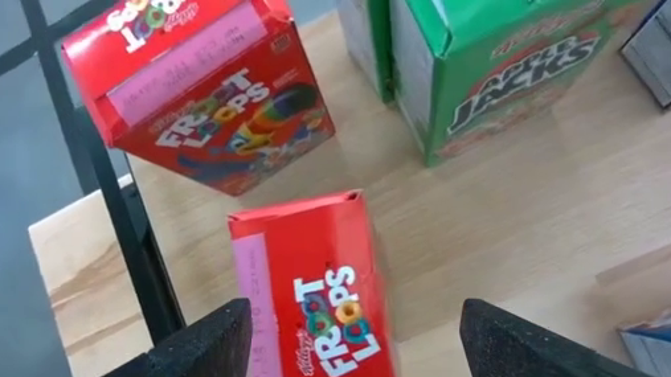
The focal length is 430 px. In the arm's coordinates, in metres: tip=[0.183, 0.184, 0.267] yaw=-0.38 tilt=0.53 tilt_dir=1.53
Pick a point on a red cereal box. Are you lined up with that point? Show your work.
Red cereal box: pixel (310, 279)
Spot straight below the gripper: (362, 316)
Gap right in the picture: about -0.015 m
Gap up in the picture: about 0.010 m
Picture right, in the arm's axes = (cos(yaw), sin(yaw)) = (cos(-0.38), sin(-0.38)) = (0.929, -0.371)
Picture up, in the arm's axes = (-sin(yaw), cos(yaw)) = (0.371, 0.929)
Move = gap right * picture right + gap up * picture up = -0.015 * (0.929, -0.371) + 0.010 * (0.371, 0.929) = (-0.010, 0.015) m
Target = tip + move = (0.183, 0.184) + (-0.010, 0.015) = (0.173, 0.199) m
Distance to move = sqrt((-0.010)^2 + 0.015^2) = 0.018 m
Lined up (within 0.02 m)? 0.018 < 0.02, so yes
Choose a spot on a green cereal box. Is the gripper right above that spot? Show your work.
Green cereal box: pixel (372, 48)
Spot straight below the gripper: (362, 316)
Gap right in the picture: about 0.002 m
Gap up in the picture: about 0.115 m
Picture right, in the arm's axes = (cos(yaw), sin(yaw)) = (cos(-0.38), sin(-0.38)) = (0.929, -0.371)
Picture up, in the arm's axes = (-sin(yaw), cos(yaw)) = (0.371, 0.929)
Move = gap right * picture right + gap up * picture up = 0.002 * (0.929, -0.371) + 0.115 * (0.371, 0.929) = (0.045, 0.106) m
Target = tip + move = (0.183, 0.184) + (0.045, 0.106) = (0.228, 0.290) m
Distance to move = sqrt(0.045^2 + 0.106^2) = 0.115 m
Lined up (within 0.02 m)? 0.115 >= 0.02, so no
